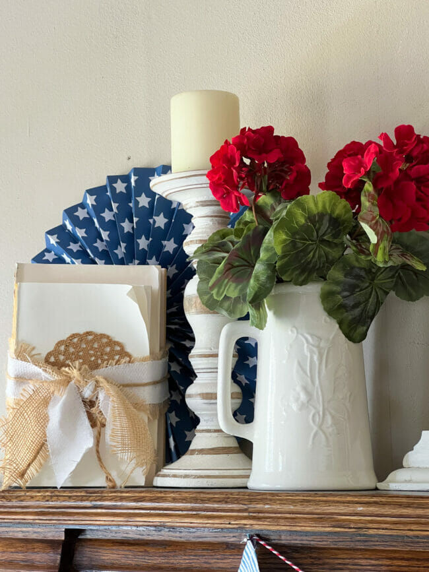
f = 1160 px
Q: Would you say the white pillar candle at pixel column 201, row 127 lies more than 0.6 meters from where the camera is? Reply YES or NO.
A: YES
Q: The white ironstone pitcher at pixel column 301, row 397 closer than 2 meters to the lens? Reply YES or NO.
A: YES
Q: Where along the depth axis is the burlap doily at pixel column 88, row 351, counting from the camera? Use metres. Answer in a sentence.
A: The burlap doily at pixel column 88, row 351 sits about 1.26 meters away.
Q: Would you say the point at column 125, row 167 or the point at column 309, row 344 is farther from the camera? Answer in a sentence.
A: The point at column 125, row 167 is further.
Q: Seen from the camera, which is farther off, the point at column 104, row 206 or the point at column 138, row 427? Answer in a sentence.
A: That's the point at column 104, row 206.
